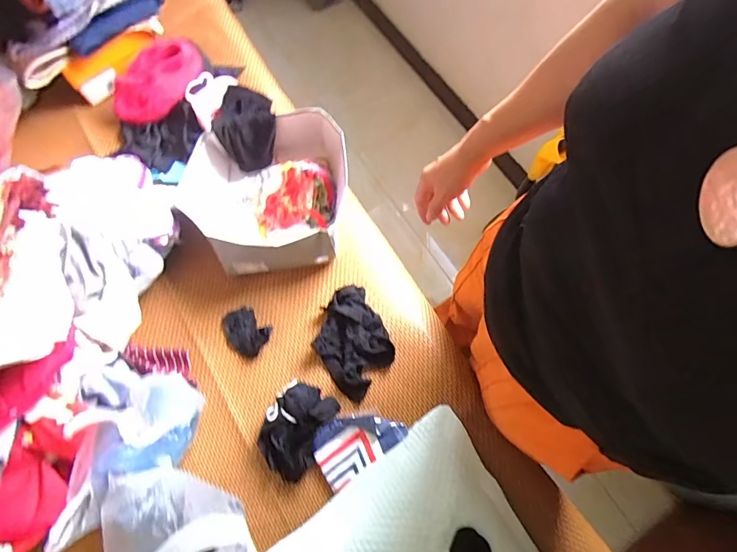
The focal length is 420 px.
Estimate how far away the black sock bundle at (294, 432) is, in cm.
70.7
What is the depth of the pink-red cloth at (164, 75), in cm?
96.3
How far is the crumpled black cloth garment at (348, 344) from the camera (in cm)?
75.8
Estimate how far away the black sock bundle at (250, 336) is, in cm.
78.4
